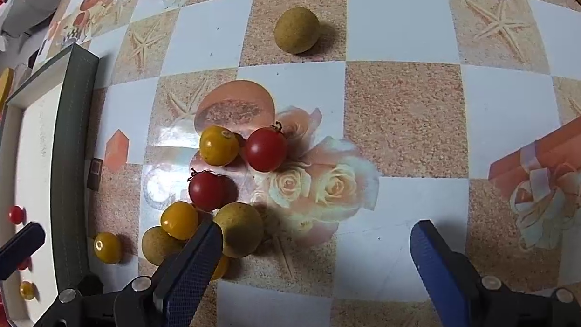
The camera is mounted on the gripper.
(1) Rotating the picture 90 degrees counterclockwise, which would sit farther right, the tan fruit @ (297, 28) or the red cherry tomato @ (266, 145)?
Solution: the red cherry tomato
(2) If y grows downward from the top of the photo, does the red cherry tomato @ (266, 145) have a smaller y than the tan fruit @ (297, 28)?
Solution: no
